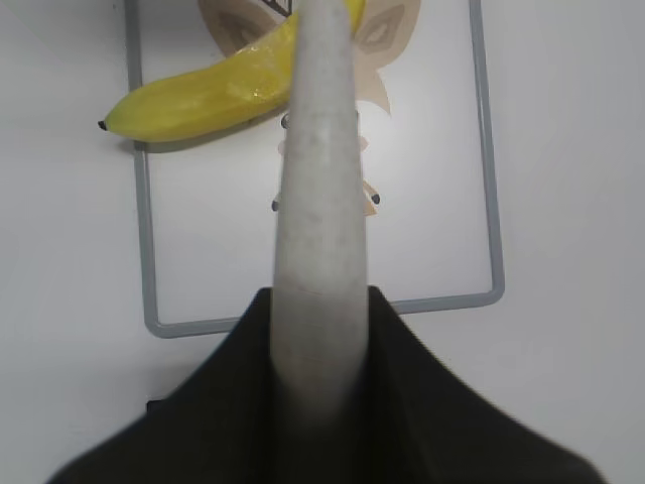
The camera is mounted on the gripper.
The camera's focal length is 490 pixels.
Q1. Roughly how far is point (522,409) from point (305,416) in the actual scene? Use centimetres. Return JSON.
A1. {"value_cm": 27.7}

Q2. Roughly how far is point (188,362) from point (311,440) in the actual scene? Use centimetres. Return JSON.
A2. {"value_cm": 23.5}

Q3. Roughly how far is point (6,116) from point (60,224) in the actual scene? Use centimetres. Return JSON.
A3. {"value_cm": 7.2}

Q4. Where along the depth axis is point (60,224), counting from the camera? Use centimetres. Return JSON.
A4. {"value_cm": 29.6}

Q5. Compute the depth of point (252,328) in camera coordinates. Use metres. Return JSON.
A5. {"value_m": 0.096}

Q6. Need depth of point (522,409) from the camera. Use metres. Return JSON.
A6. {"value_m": 0.314}

